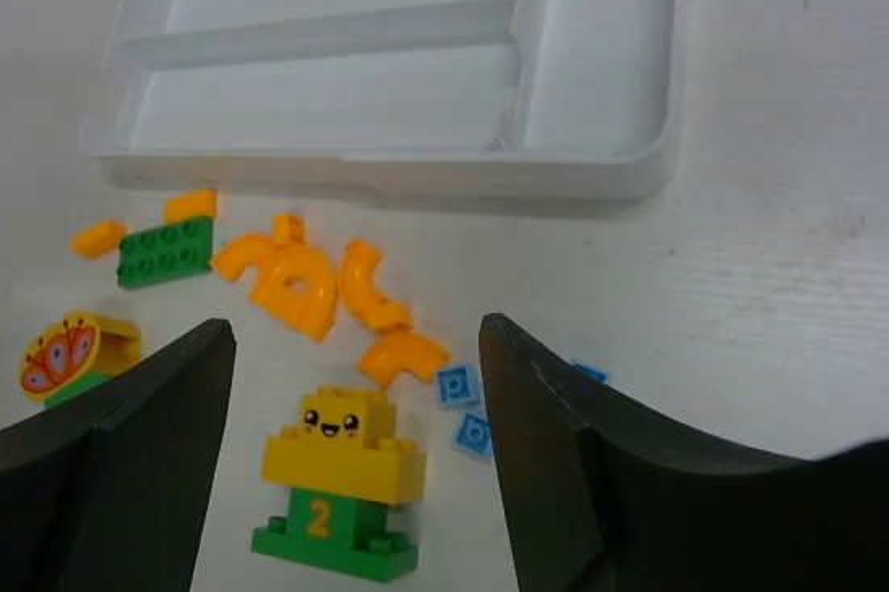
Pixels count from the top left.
The yellow brick located at x=192, y=205 would vanish from the frame earliest under a pan in which direction, left or right?
right
If an object at the centre and the yellow brick located at x=192, y=205 were listed from left to right, would the yellow brick located at x=192, y=205 be listed before or after the centre object?
before
